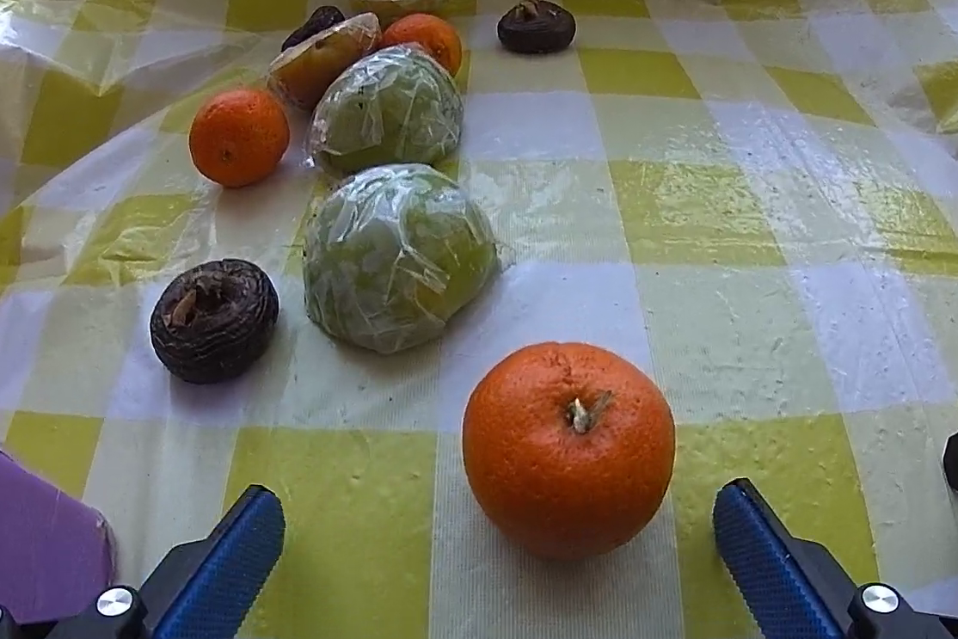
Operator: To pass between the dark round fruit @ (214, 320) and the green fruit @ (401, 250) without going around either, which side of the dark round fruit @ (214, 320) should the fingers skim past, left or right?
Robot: right
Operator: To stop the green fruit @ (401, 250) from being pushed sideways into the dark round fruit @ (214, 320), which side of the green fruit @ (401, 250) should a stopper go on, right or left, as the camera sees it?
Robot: left
